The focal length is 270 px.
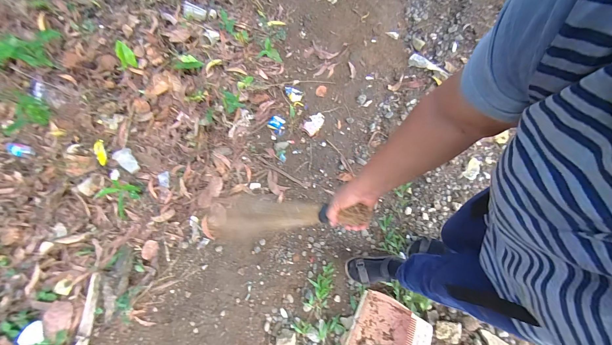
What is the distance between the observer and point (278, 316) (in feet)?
3.533

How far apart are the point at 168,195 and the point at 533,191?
126.7 centimetres

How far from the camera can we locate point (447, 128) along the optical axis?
1.165ft

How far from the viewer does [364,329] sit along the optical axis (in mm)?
1007

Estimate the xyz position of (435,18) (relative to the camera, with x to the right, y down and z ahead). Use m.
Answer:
(0.769, -0.908, 1.571)

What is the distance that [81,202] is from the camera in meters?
1.211

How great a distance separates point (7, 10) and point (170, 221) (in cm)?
175.7

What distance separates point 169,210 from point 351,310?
883mm

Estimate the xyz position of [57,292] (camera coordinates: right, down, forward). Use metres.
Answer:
(-1.011, 0.488, 1.080)

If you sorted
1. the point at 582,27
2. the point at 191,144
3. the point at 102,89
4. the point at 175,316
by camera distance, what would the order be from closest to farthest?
1. the point at 582,27
2. the point at 175,316
3. the point at 191,144
4. the point at 102,89

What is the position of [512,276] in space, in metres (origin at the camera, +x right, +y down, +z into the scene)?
(0.215, 0.108, 0.277)

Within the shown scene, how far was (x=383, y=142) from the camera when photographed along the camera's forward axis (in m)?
1.326

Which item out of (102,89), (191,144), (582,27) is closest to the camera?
(582,27)

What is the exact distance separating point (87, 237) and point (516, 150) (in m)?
1.524

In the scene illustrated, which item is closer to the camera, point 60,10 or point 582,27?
point 582,27

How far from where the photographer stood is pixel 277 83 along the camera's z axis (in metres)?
1.415

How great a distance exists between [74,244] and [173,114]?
71.3 cm

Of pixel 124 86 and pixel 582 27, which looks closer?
pixel 582 27

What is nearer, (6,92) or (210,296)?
(210,296)

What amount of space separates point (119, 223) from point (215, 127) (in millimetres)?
582

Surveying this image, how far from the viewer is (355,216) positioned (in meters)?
0.508

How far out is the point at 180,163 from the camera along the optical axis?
48.85 inches

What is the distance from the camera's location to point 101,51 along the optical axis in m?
1.450
